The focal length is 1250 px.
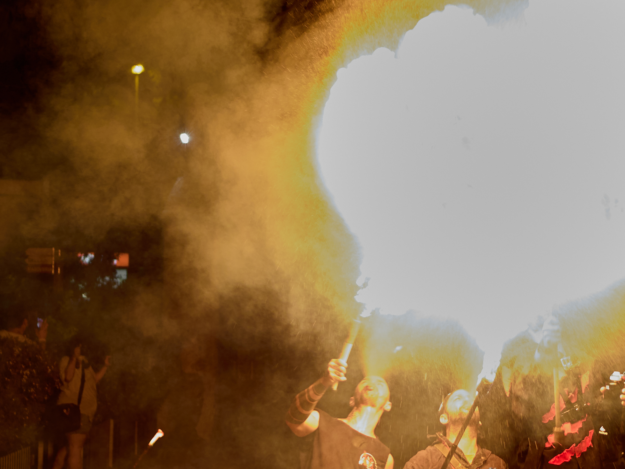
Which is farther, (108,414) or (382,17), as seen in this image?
(108,414)

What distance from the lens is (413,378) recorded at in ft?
53.3

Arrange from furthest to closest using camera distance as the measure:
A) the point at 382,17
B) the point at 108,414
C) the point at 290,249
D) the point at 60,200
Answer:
the point at 60,200
the point at 290,249
the point at 108,414
the point at 382,17

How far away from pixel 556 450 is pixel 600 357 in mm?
937

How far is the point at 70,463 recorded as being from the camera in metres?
14.5

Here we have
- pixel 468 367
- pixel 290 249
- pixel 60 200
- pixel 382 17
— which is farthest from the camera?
pixel 60 200

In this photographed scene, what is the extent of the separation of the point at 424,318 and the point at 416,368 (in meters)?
4.87

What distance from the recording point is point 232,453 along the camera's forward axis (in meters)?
20.8

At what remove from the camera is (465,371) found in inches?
360

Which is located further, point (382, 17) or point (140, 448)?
point (140, 448)

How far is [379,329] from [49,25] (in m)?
11.0

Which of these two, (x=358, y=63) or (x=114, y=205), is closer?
(x=358, y=63)

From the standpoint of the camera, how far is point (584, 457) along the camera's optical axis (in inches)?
289

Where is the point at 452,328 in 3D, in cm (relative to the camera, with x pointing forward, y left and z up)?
(984, -111, -75)

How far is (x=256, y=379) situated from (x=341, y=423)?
65.4 feet

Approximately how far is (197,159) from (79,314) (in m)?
3.43

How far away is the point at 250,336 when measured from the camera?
25690mm

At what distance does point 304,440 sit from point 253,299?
21.1m

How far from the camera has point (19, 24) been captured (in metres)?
19.8

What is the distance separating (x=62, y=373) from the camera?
1439 cm

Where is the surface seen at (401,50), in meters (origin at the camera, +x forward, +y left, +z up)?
(9.51, -0.68, 1.40)

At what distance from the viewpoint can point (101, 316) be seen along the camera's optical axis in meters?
20.9

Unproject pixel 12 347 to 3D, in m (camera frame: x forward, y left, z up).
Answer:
(13.50, 3.16, -1.20)
